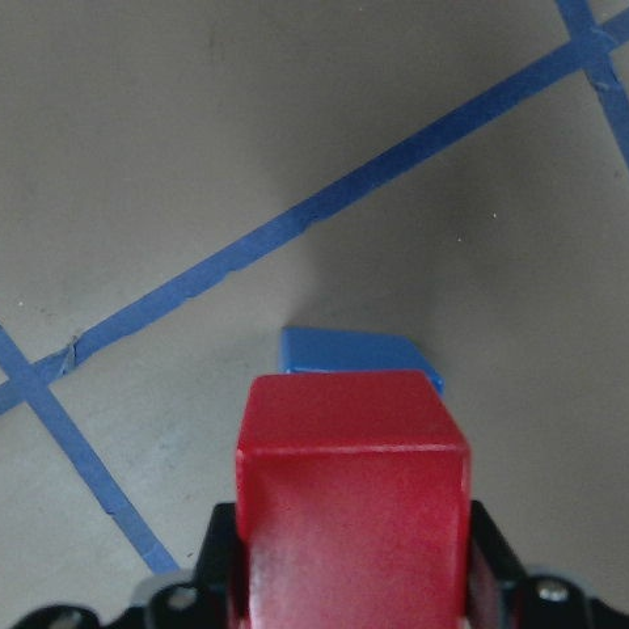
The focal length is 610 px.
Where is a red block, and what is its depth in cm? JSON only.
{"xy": [355, 459], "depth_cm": 12.8}
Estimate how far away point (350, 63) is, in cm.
21.0
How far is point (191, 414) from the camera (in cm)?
23.6
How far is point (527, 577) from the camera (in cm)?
11.2
